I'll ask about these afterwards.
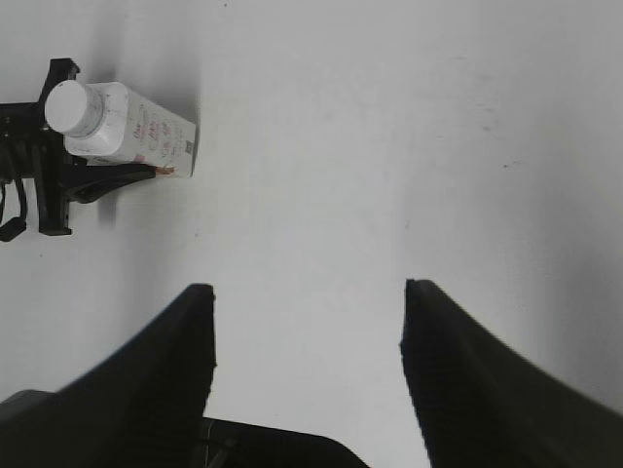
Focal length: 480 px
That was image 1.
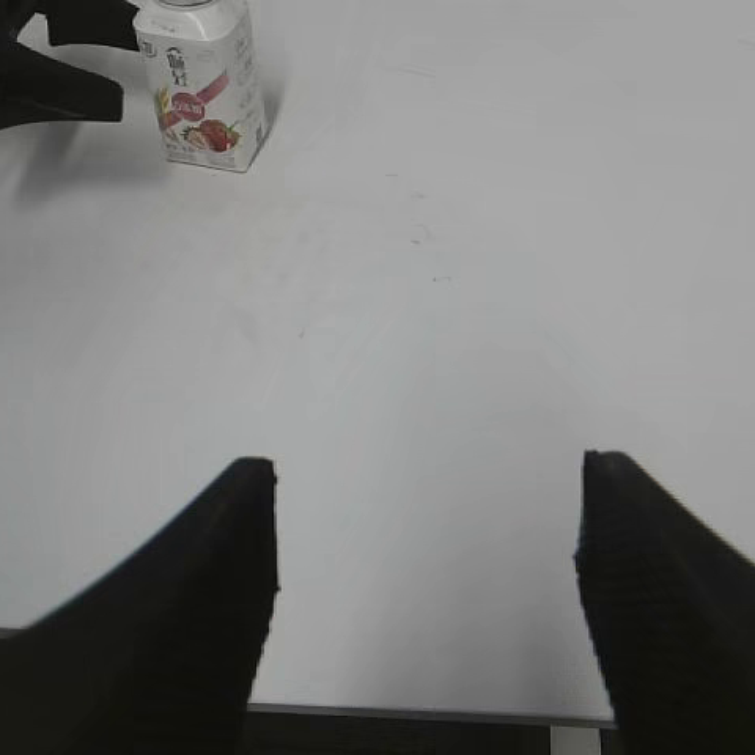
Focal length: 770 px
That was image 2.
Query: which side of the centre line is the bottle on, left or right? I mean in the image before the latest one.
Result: left
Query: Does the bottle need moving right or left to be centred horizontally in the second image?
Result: right
